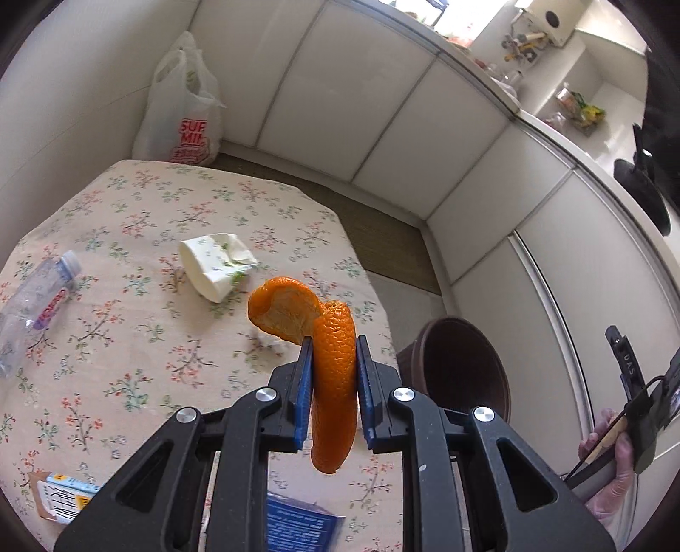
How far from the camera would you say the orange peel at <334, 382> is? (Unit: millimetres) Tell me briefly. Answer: Somewhere near 100 millimetres.
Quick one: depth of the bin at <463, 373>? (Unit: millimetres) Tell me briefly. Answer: Depth: 495 millimetres.
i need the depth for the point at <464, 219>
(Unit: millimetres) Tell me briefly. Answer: Approximately 919 millimetres.
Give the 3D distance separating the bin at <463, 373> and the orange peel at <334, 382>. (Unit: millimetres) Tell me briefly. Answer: ~510 millimetres
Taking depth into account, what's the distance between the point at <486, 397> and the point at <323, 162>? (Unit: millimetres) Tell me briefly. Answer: About 925 millimetres.
